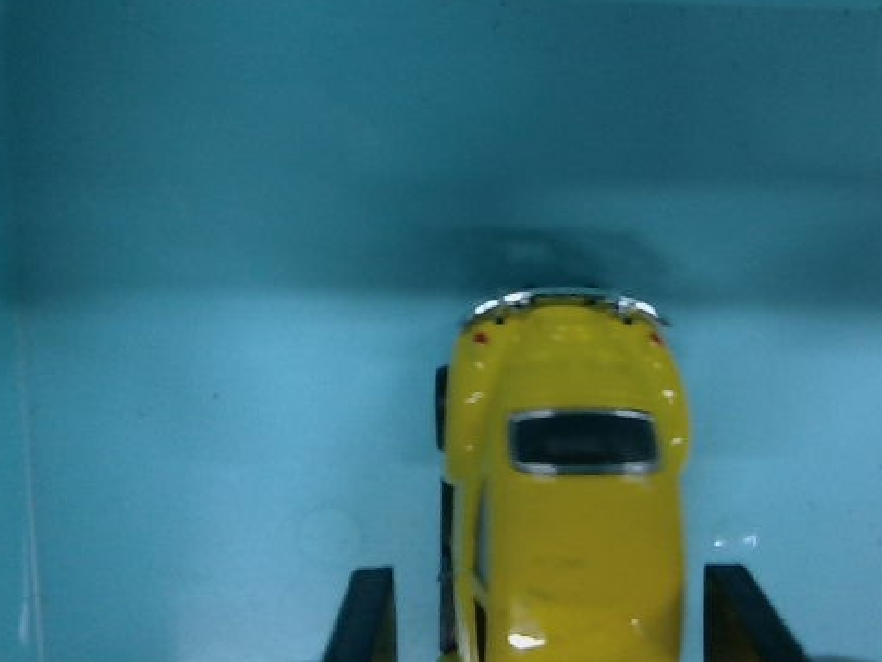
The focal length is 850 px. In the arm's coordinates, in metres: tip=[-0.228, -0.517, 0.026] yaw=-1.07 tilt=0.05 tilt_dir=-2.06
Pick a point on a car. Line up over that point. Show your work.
Car: pixel (561, 398)
Where the gripper would land: (549, 617)
Gap right in the picture ≈ 0.001 m
Gap up in the picture ≈ 0.044 m
Picture right, in the arm's axes = (cos(yaw), sin(yaw)) = (cos(-1.07), sin(-1.07)) = (0.480, -0.877)
Picture up, in the arm's axes = (-sin(yaw), cos(yaw)) = (0.877, 0.480)
Move = gap right × picture right + gap up × picture up = 0.001 × (0.480, -0.877) + 0.044 × (0.877, 0.480) = (0.039, 0.020) m
Target = tip + move = (-0.228, -0.517) + (0.039, 0.020) = (-0.189, -0.497) m
Length of the move = √(0.039² + 0.020²) = 0.044 m
Already lined up (within 0.02 m)? 0.044 ≥ 0.02, so no
